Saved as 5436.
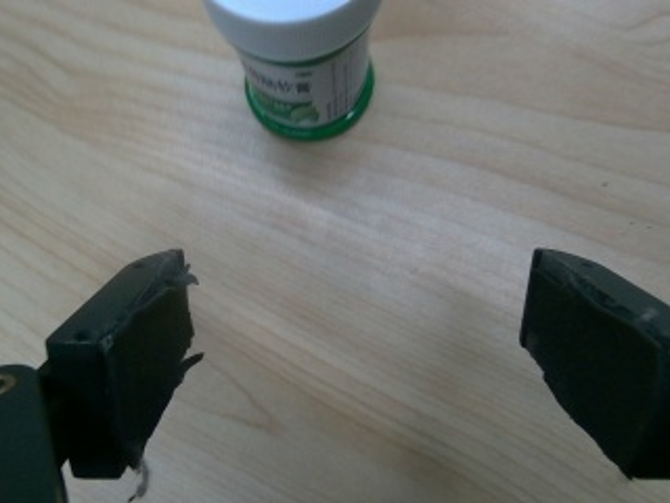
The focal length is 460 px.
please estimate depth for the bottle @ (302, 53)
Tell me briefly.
Around 9.4 cm.
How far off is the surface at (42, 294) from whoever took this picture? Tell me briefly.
About 13.2 cm.
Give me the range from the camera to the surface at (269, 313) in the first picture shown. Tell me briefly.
Estimated at 12.9 cm.
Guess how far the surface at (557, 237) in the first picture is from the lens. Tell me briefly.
13.0 cm.
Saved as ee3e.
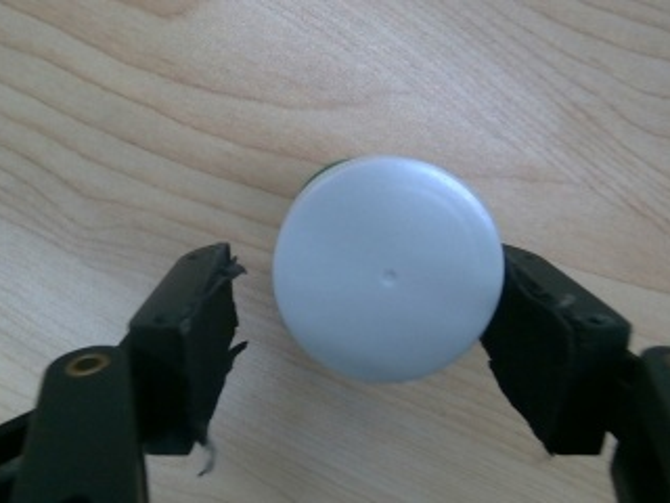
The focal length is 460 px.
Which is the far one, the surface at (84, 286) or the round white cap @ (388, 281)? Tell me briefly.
The surface at (84, 286) is the farther one.
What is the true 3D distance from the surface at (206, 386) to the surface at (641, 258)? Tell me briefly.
About 13.0 cm, straight-line.
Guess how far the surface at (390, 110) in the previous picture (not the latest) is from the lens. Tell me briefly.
13.8 cm.
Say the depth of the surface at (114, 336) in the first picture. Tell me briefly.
The depth is 6.4 cm.
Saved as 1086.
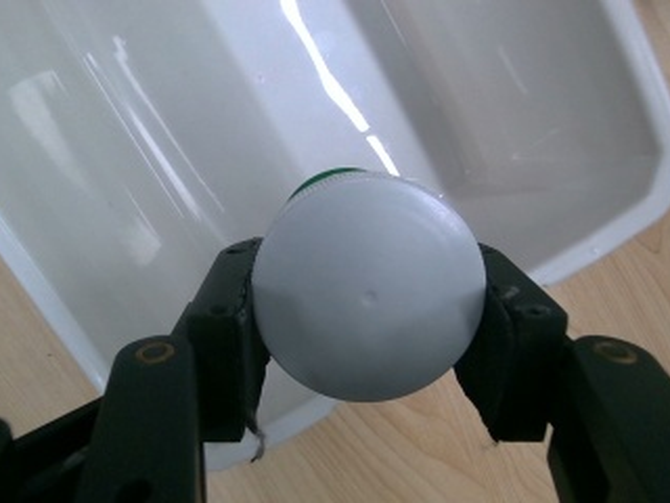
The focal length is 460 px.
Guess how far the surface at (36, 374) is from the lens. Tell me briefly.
25.5 cm or so.
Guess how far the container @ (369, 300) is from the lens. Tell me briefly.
8.2 cm or so.
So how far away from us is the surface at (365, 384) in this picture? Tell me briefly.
Around 8.5 cm.
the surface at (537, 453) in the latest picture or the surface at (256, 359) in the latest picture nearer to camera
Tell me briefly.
Closer: the surface at (256, 359) in the latest picture
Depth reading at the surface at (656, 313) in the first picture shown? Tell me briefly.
6.8 cm.
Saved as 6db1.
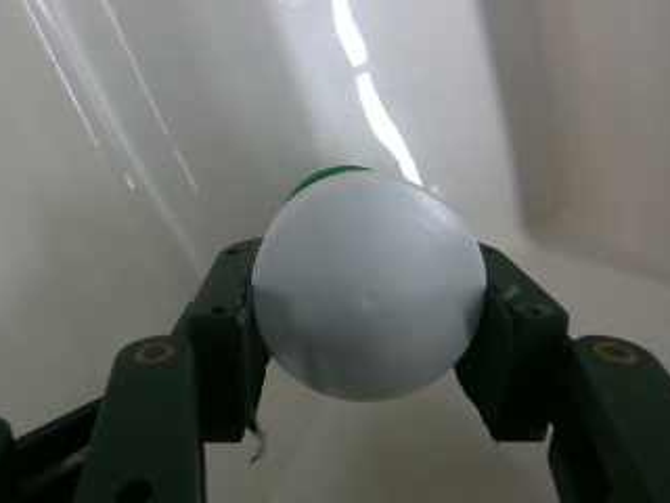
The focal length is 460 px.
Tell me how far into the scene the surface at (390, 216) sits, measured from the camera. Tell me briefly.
That's 8.0 cm.
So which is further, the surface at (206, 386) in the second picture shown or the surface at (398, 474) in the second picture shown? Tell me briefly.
The farther one is the surface at (398, 474) in the second picture shown.
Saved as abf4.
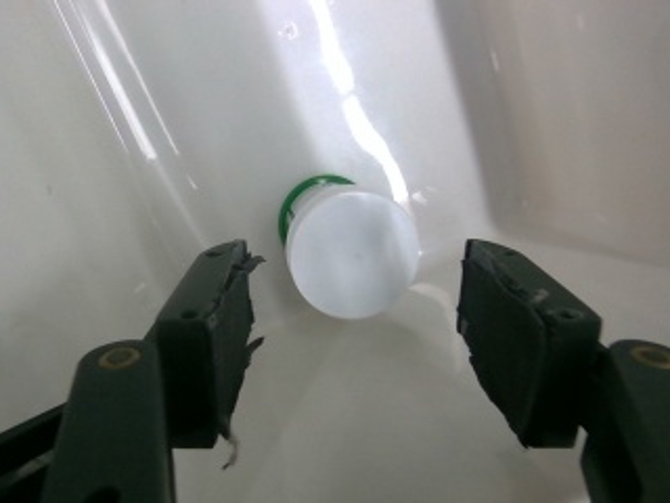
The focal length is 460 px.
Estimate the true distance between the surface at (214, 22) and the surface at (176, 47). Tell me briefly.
It's about 1.7 cm.
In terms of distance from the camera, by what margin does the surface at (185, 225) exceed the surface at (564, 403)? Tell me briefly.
Just about 11.2 cm.
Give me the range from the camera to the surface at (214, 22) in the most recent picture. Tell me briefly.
About 16.9 cm from the camera.
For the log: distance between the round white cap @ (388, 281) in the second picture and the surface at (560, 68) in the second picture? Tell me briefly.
About 9.2 cm apart.
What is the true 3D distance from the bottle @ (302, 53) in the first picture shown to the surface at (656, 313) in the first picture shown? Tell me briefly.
Around 7.8 cm.
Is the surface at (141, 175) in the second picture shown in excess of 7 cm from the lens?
Yes
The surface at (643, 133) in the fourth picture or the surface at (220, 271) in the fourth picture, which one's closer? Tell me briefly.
The surface at (220, 271) in the fourth picture, it seems.
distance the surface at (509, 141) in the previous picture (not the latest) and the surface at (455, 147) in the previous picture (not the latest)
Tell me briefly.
Roughly 2.0 cm.
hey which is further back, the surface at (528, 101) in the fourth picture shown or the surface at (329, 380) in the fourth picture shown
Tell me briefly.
My answer is the surface at (528, 101) in the fourth picture shown.
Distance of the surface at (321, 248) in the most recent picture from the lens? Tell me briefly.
Maybe 13.5 cm.
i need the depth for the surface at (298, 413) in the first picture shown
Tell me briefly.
About 12.3 cm from the camera.
